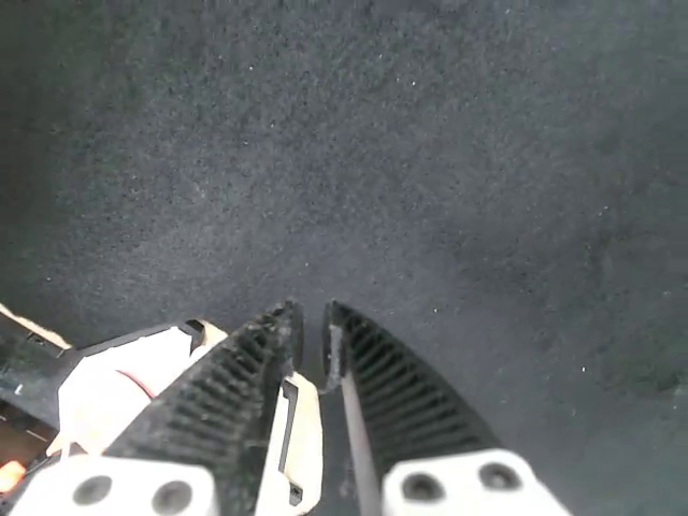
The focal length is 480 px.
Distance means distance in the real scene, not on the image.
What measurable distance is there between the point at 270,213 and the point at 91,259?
7.5 centimetres

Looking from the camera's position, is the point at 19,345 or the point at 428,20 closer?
the point at 428,20

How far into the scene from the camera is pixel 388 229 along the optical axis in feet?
0.65

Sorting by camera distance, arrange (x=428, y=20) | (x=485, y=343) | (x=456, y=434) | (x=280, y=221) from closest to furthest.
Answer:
(x=456, y=434)
(x=428, y=20)
(x=280, y=221)
(x=485, y=343)

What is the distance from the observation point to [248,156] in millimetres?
183

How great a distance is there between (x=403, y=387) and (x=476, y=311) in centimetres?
12.2

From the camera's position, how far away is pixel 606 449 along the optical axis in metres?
0.25

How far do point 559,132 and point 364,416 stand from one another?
5.64 inches

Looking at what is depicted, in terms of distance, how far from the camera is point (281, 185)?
0.19 meters

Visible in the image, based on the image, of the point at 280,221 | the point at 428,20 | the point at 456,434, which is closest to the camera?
the point at 456,434

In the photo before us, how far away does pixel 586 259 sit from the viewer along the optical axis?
207 millimetres

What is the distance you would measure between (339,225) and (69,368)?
0.14 metres

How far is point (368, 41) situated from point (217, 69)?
5.4cm

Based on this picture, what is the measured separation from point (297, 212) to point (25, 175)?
4.01 inches

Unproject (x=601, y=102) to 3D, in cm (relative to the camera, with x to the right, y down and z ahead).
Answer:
(9.2, -5.8, 18.2)

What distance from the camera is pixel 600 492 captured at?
26.4 cm

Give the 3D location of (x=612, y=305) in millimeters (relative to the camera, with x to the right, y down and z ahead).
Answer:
(114, 21, 217)

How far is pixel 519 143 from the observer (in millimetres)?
186

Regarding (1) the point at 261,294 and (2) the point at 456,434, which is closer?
(2) the point at 456,434

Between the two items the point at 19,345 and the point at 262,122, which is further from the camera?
the point at 19,345

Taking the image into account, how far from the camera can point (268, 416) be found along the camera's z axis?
10.1 centimetres

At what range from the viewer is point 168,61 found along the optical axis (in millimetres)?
169

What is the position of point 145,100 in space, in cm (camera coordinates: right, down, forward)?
(-7.5, -5.6, 17.4)
